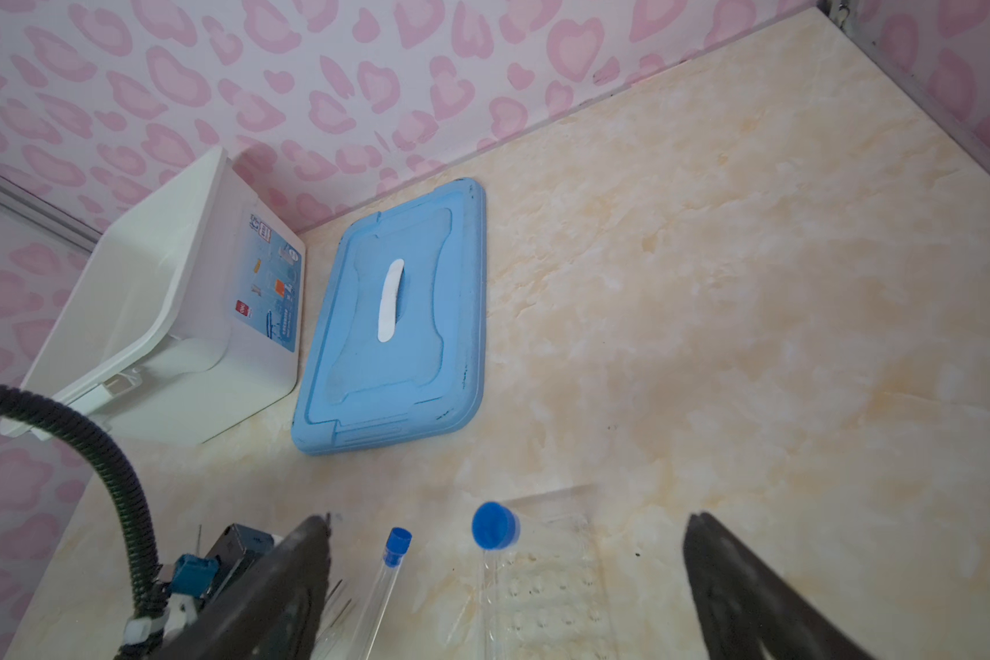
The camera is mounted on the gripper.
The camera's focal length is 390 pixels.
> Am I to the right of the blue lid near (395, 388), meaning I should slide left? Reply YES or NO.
YES
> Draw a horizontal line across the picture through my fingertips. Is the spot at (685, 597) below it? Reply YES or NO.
YES
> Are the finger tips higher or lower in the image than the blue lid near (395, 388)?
lower
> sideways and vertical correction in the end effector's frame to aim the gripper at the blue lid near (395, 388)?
left 113 mm, down 163 mm
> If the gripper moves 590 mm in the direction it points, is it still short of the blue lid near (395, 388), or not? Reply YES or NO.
NO
